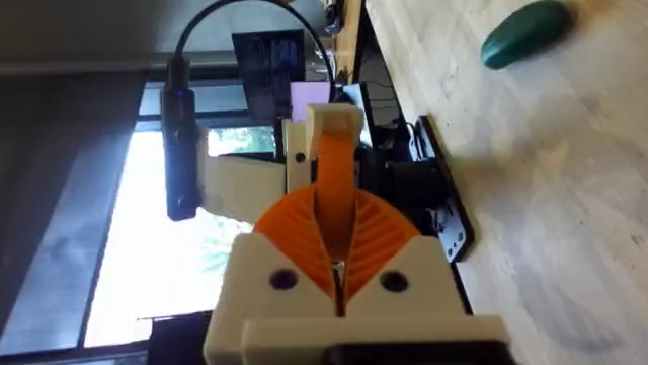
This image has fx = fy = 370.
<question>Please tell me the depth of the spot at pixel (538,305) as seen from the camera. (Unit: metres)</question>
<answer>0.308m</answer>
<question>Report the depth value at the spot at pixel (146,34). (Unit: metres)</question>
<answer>3.004m</answer>
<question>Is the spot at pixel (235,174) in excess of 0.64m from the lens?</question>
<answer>No</answer>
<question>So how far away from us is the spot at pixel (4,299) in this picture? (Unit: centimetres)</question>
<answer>216.6cm</answer>
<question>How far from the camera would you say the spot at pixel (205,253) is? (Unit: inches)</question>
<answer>98.3in</answer>
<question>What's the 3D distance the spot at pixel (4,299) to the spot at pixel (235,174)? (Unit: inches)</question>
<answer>104.7in</answer>
